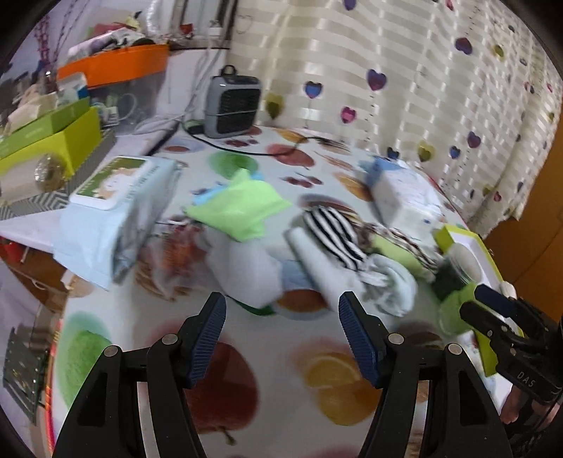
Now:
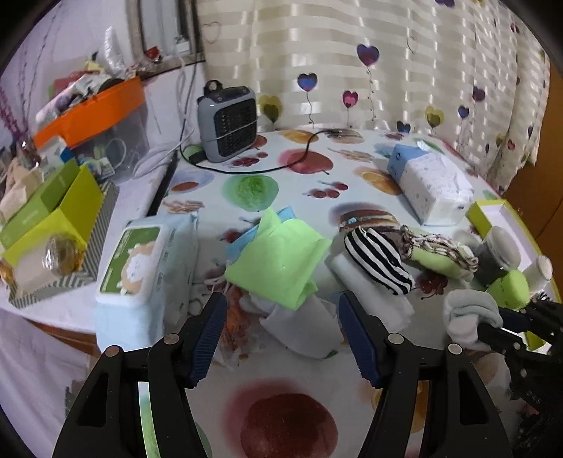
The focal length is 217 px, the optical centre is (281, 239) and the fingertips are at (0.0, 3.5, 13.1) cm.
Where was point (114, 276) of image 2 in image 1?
[93, 185]
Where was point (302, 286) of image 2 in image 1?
[253, 228]
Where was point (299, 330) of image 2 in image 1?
[240, 274]
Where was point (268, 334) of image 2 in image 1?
[211, 276]
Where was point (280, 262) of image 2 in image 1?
[238, 208]
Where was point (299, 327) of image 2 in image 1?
[241, 271]
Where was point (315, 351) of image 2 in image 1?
[249, 299]
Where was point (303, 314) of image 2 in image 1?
[247, 259]
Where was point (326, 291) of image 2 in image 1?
[277, 254]
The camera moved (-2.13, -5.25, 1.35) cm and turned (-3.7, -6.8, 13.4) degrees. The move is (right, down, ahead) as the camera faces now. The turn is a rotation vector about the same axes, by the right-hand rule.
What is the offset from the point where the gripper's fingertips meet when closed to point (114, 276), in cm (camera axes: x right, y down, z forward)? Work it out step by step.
Same point in image 1: (93, 185)
Lens distortion: too large to triangulate
Depth by eye ≈ 14.6 cm
Right of the camera ≈ -14.6 cm
Down from the camera ≈ 3.2 cm
From the fingertips = (right, down, depth) - fingertips = (-14.6, 3.2, 14.6) - (0.0, 3.5, 13.1) = (-14.6, -0.3, 1.5) cm
If I closed now, would that point be between the fingertips? no
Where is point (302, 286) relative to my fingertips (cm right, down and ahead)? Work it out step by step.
Same point in image 1: (253, 228)
Lens distortion: small
Without the rotation = (253, 228) rotated by (3.7, 6.8, -13.4) degrees = (275, 218)
Shift in y = 218 - 286 = -68 px
Pixels from centre = 218 - 239 = -21 px
Depth = (focal length * move down - pixels from centre * move ahead) / shift = (217 * (-5.25) - (-21) * 1.35) / (-68) = (-1139.25 - (-28.35)) / (-68) = -1110.9 / (-68) = 16.3 cm
Right of the camera = (x - centre x) * depth / focal length = (302 - 281) * 16.3 / 217 = 1.6 cm
Down from the camera = (y - centre y) * depth / focal length = (286 - 239) * 16.3 / 217 = 3.5 cm
From the fingertips = (right, down, depth) - fingertips = (1.6, 3.5, 16.3) - (0.0, 3.5, 13.1) = (1.6, 0.0, 3.2) cm
If I closed now, would that point be between the fingertips? no
